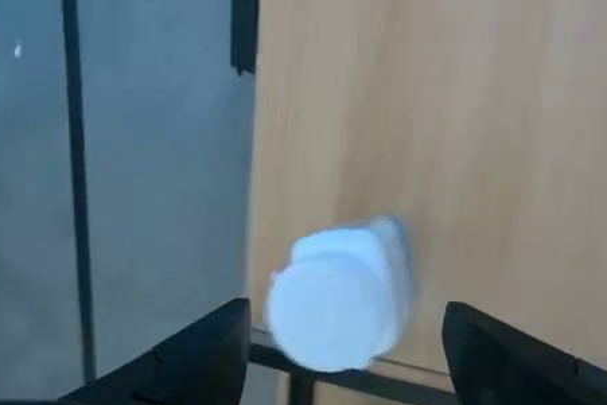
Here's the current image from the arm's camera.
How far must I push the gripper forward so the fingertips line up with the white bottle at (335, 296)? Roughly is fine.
1 inch
